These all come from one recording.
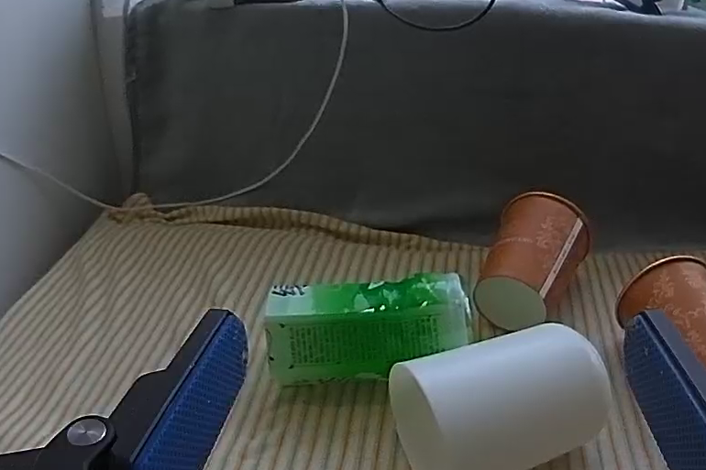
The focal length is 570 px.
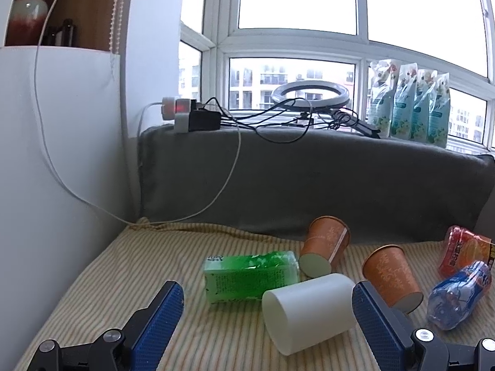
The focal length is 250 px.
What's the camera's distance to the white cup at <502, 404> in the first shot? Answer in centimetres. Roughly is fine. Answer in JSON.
{"answer_cm": 23}
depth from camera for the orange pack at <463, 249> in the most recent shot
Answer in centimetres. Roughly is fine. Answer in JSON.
{"answer_cm": 32}
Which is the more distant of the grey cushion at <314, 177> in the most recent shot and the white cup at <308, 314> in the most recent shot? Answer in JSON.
{"answer": "grey cushion"}
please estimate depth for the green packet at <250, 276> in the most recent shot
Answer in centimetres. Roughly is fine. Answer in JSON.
{"answer_cm": 30}
